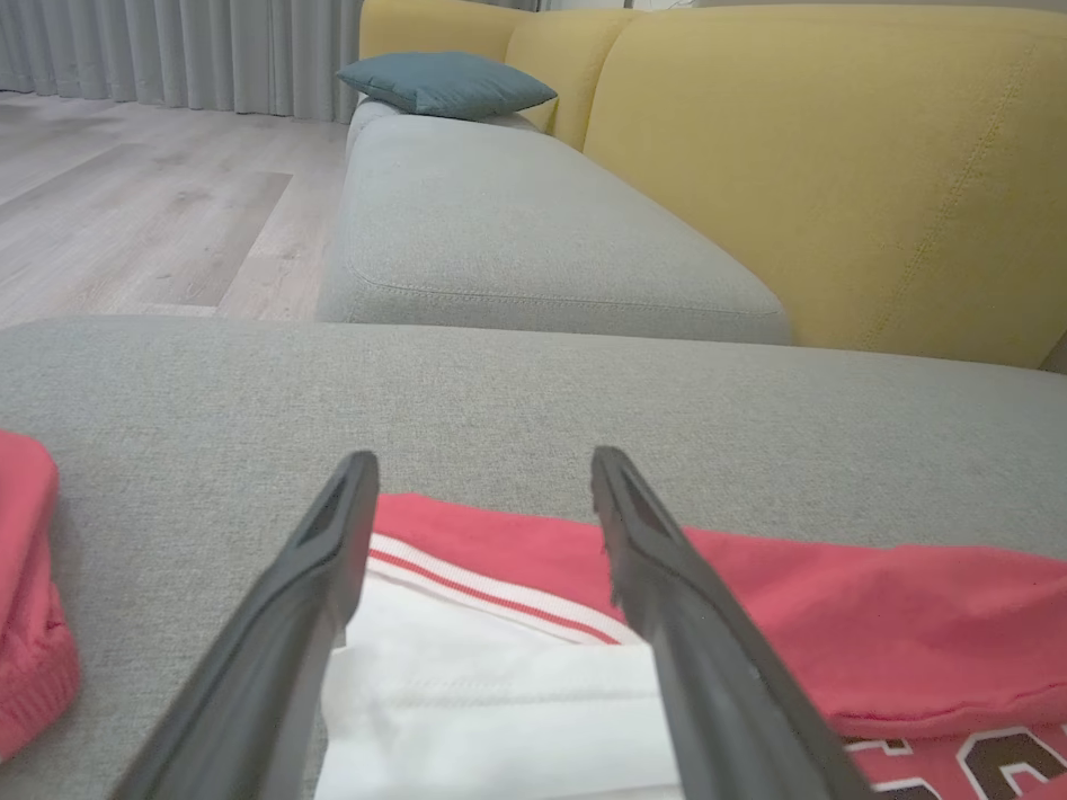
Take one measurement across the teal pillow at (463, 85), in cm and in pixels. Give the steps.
Physical size ≈ 65.1 cm
Edges: (338, 72), (556, 95)
Size in the image = √((556 − 338)² + (95 − 72)²) = 219 px
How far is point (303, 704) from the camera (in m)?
0.068
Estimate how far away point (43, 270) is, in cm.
120.0
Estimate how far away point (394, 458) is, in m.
0.266
